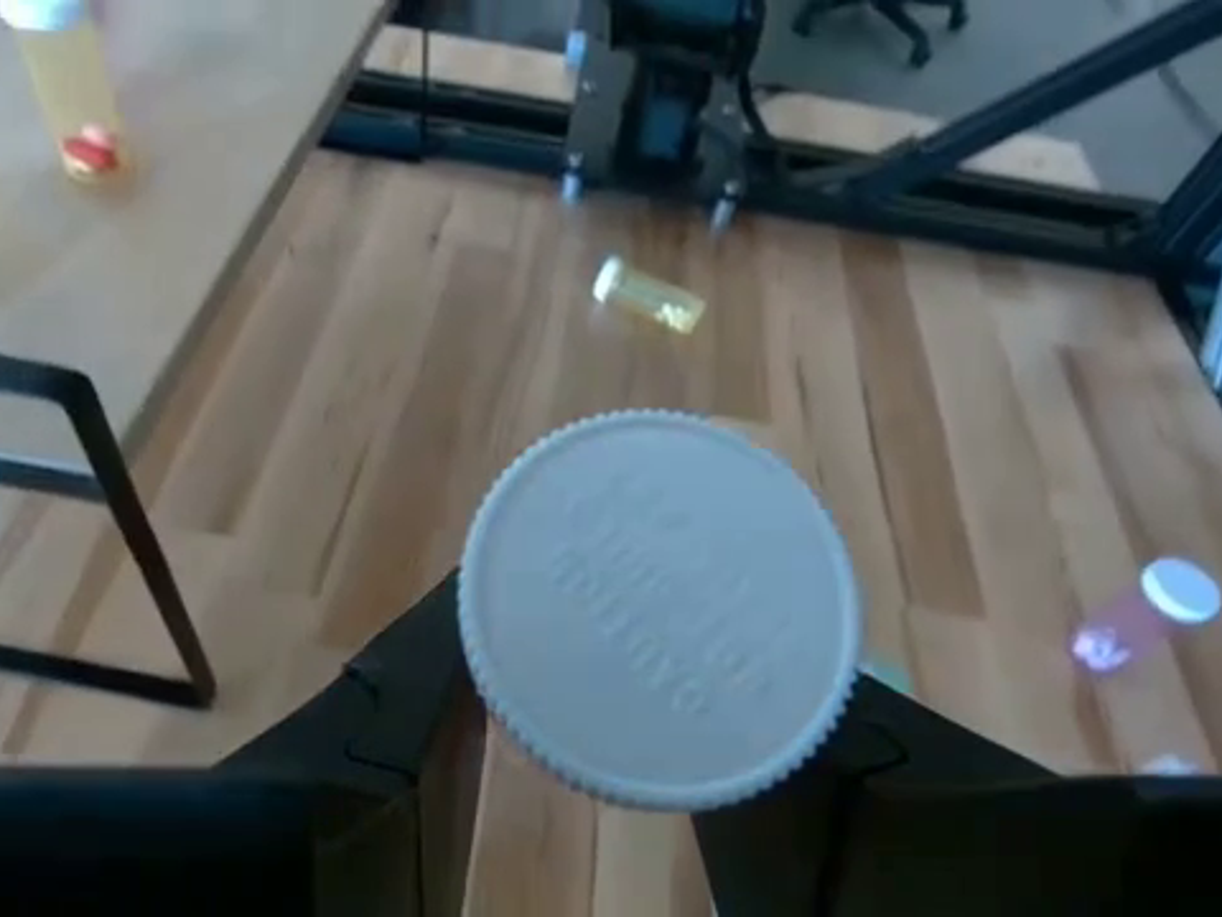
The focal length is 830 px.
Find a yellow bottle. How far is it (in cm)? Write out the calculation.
Location: (62, 49)
Opposite edges: (36, 96), (106, 66)
Size in the image = √((106 − 36)² + (96 − 66)²) = 76 px
True size ≈ 2.5 cm
Depth = focal length × true size ÷ size in the image = 830 × 2.5 ÷ 76 = 27.3 cm
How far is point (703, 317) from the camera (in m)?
0.502
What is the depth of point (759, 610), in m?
0.064
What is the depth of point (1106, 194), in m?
0.593
